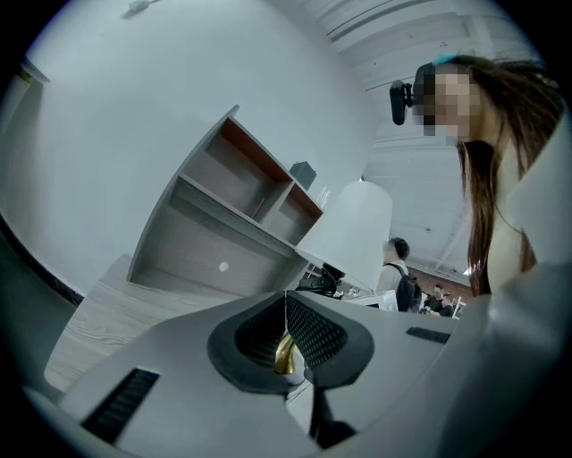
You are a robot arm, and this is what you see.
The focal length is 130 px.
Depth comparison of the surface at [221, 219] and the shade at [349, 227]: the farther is the surface at [221, 219].
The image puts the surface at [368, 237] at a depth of 17.5 cm.
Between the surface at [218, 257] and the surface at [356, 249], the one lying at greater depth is the surface at [218, 257].
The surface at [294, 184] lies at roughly 49.4 cm from the camera.
